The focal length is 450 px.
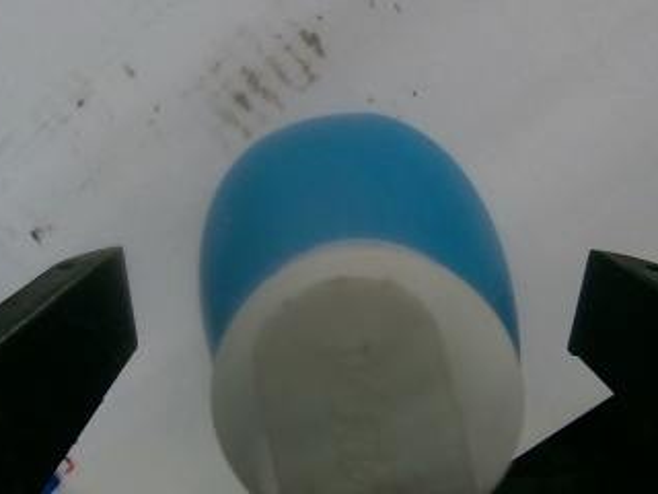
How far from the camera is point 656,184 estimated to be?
22.4 cm

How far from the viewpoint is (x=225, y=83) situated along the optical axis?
0.731 ft

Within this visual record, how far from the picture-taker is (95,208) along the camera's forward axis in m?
0.233

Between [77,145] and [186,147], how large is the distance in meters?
0.059

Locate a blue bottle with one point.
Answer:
(354, 194)

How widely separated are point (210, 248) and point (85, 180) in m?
0.079

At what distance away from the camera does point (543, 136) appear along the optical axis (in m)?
0.222

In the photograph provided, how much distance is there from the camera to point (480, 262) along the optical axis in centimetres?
22.7

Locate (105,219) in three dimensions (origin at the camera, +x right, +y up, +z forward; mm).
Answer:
(-120, 15, 233)

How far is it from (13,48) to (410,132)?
0.689 feet

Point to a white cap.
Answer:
(364,379)

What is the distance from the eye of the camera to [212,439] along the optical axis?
0.813 feet

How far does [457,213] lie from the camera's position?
0.225 metres

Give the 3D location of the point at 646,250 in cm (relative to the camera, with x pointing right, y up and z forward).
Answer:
(15.7, -0.2, 22.8)

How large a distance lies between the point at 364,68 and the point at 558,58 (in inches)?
3.61

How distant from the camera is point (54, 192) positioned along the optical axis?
0.232 m
